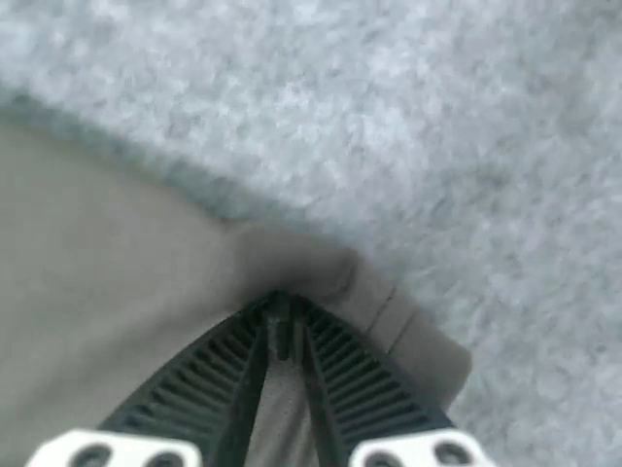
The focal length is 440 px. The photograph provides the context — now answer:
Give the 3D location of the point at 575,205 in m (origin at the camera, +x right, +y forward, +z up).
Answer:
(0.072, 0.124, 0.008)

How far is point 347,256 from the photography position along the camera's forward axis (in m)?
0.119

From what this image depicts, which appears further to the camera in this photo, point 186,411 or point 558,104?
point 558,104

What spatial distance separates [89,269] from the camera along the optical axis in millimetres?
111

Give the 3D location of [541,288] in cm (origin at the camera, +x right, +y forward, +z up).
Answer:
(6.5, 12.9, -1.6)

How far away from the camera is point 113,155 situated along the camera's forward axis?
109 mm

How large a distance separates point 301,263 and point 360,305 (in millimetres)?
20

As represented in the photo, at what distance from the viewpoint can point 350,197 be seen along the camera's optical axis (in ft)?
0.386

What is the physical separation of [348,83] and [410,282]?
5.7 centimetres

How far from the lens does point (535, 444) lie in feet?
0.465

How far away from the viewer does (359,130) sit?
114 millimetres

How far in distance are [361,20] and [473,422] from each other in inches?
4.77

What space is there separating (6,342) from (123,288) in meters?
0.033

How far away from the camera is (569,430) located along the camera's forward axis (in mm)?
142

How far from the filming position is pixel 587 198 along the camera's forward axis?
0.124m

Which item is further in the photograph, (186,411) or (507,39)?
(507,39)

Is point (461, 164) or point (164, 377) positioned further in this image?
point (461, 164)

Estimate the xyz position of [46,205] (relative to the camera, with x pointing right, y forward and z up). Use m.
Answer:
(-0.066, 0.106, 0.007)

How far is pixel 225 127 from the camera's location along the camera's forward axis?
0.363 ft

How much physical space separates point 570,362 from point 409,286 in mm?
59

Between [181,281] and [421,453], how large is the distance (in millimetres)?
71
